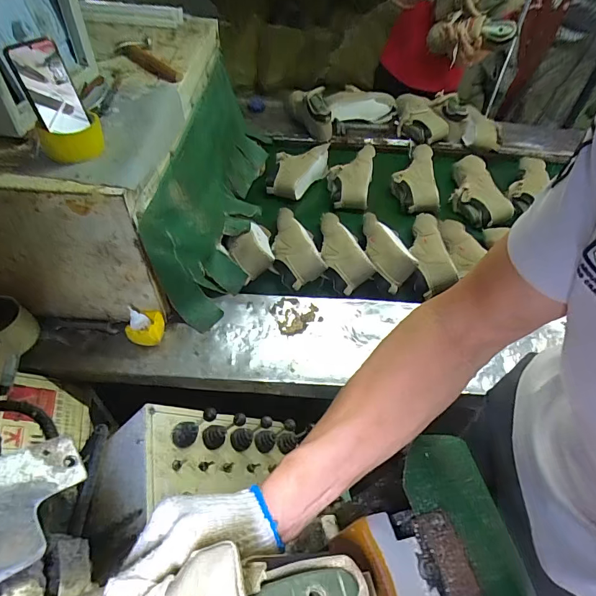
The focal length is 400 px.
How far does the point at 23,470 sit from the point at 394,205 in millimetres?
1193

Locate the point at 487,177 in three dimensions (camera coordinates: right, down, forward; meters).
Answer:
(0.599, -0.380, 1.264)

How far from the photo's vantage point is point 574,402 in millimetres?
329

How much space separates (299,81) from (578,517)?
2.538 metres

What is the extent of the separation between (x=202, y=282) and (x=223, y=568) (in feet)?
2.336

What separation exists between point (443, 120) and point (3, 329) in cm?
142.4

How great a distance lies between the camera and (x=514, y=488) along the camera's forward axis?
556 millimetres

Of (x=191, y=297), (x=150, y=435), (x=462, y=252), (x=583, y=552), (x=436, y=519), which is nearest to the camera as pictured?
(x=436, y=519)

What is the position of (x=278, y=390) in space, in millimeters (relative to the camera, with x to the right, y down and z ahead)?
(-41, 194, 839)

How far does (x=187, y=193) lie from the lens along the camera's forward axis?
91.4 cm

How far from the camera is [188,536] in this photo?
29.9 centimetres

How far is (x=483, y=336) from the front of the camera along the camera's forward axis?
1.192 feet

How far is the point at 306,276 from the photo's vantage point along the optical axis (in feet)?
3.234

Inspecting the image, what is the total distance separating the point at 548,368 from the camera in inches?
20.02

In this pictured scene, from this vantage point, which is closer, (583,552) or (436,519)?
(436,519)

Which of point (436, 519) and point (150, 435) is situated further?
point (150, 435)

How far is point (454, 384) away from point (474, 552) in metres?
0.152

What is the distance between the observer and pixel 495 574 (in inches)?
14.14

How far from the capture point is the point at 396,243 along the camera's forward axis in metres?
1.053

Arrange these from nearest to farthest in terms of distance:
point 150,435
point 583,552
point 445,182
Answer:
point 583,552 < point 150,435 < point 445,182

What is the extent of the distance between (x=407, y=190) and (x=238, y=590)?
1.197 m

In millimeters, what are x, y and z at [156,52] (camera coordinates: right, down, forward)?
(-381, -659, 1072)

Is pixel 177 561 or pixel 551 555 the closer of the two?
pixel 177 561
